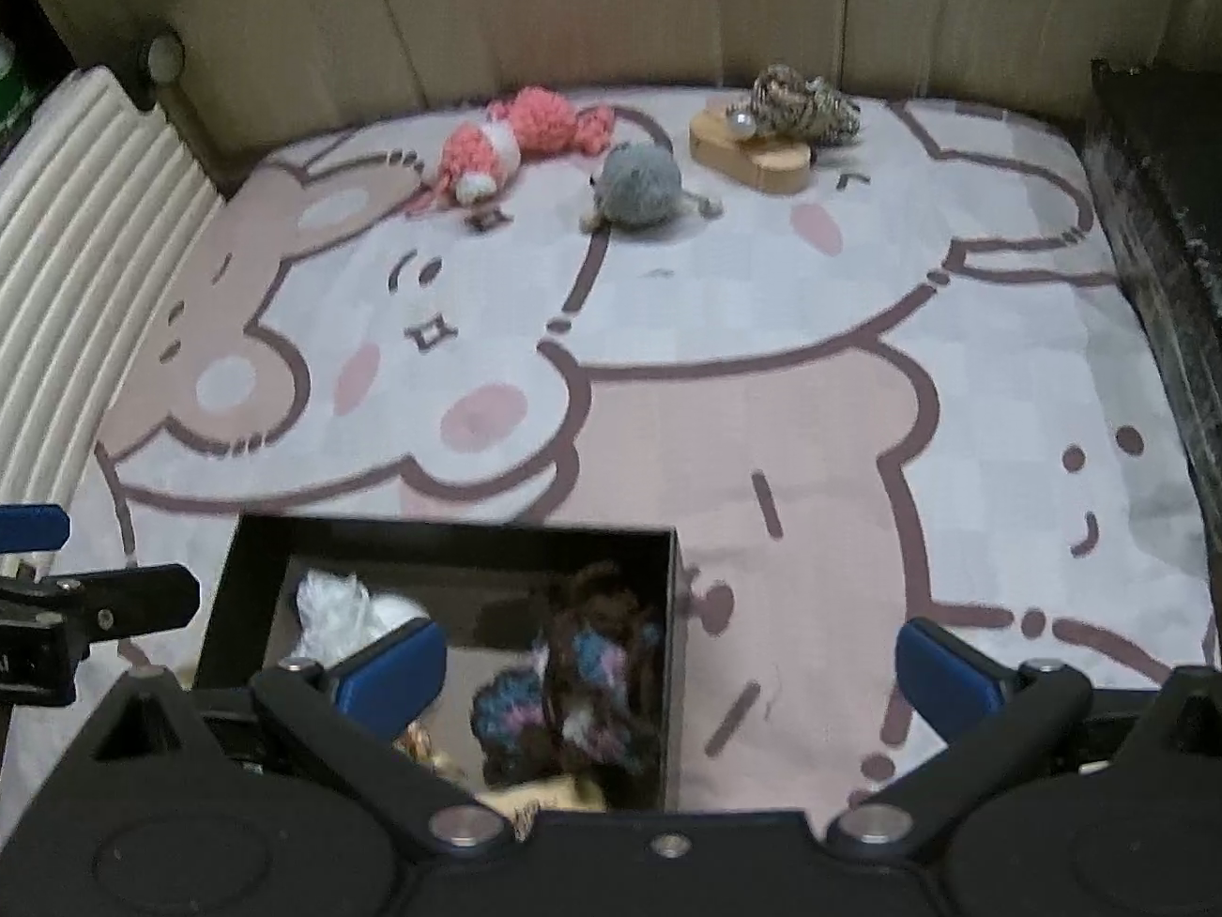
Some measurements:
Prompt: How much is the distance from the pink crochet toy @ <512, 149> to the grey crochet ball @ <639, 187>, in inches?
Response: distance from the pink crochet toy @ <512, 149> to the grey crochet ball @ <639, 187> is roughly 4.4 inches

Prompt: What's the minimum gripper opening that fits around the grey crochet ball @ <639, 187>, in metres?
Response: Side to side, the width of the grey crochet ball @ <639, 187> is about 0.053 metres.

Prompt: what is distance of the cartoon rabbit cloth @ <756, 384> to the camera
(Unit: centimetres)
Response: The cartoon rabbit cloth @ <756, 384> is at a depth of 34.0 centimetres.

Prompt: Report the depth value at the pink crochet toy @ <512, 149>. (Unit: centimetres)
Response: From the lens, the pink crochet toy @ <512, 149> is about 42.3 centimetres away.

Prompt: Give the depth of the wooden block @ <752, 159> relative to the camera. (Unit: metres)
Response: Relative to the camera, the wooden block @ <752, 159> sits at a depth of 0.411 metres.

